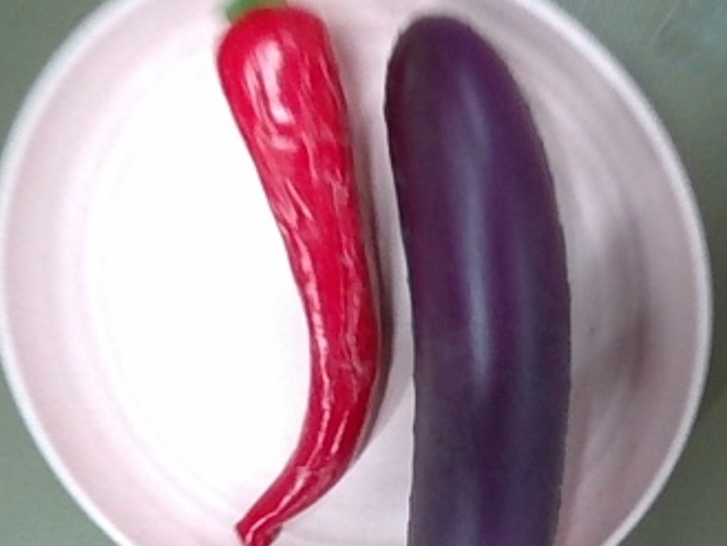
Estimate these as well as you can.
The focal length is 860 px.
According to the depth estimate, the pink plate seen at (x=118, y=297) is 26.6 cm from the camera.
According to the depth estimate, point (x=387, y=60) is 23.6 cm from the camera.
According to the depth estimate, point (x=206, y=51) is 24.4 cm from the camera.
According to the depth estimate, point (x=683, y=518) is 25.1 cm from the camera.
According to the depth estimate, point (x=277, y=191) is 22.5 cm from the camera.
